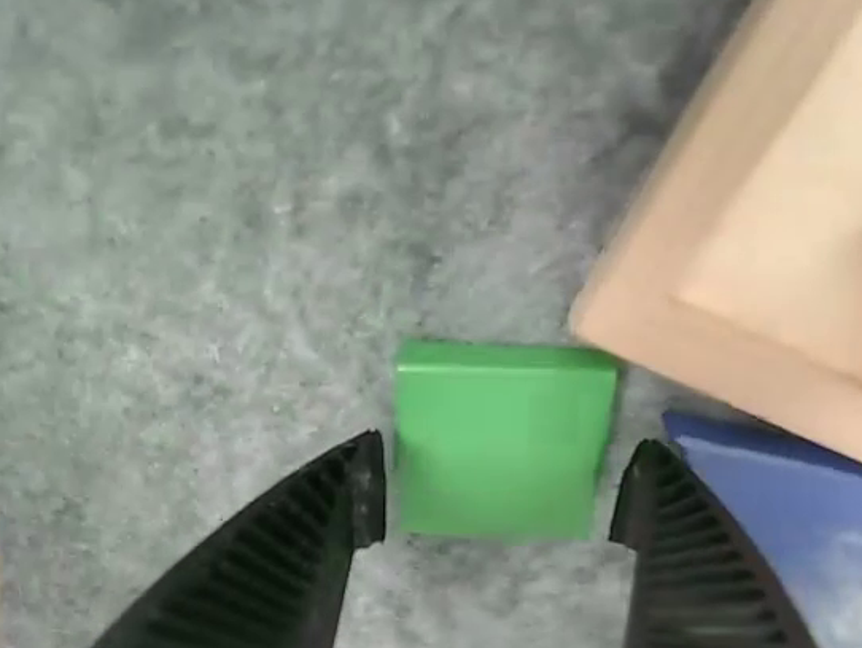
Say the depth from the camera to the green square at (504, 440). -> 4.9 in
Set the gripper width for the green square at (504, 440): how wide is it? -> 1.5 in
